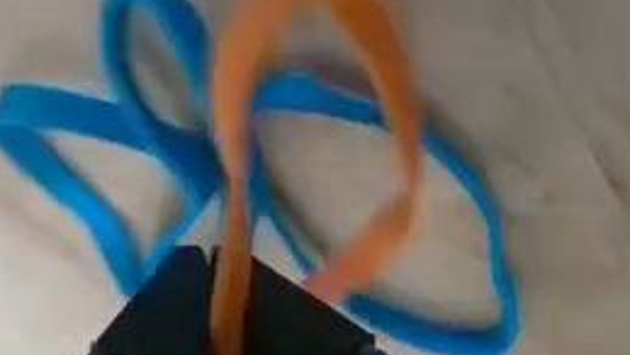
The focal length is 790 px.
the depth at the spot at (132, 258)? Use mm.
The depth is 151 millimetres.
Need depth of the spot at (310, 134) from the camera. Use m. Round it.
The depth is 0.13 metres.
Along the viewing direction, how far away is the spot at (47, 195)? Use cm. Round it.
The depth is 14 centimetres.
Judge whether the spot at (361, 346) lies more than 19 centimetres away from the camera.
no
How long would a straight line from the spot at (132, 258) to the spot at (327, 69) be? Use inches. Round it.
I'd say 2 inches.
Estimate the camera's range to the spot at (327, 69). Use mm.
The depth is 122 millimetres.
